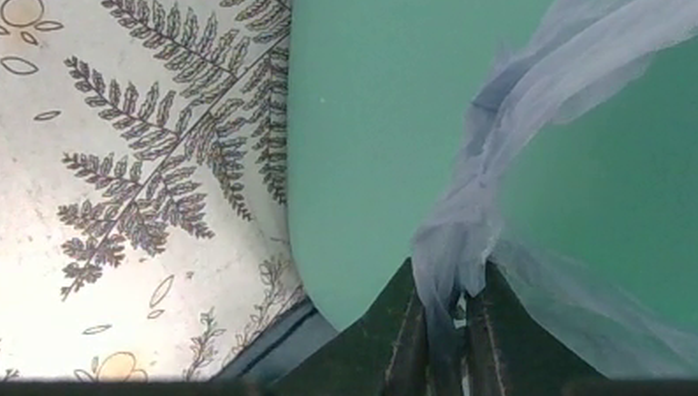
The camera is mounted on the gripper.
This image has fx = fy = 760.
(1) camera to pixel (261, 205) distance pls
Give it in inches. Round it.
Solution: 9 in
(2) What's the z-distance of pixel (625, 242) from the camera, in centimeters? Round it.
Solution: 16 cm
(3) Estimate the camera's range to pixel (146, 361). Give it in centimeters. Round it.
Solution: 21 cm
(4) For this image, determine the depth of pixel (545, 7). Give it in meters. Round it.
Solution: 0.16 m
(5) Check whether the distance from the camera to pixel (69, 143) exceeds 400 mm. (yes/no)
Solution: no
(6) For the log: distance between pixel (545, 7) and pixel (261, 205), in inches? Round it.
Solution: 4 in
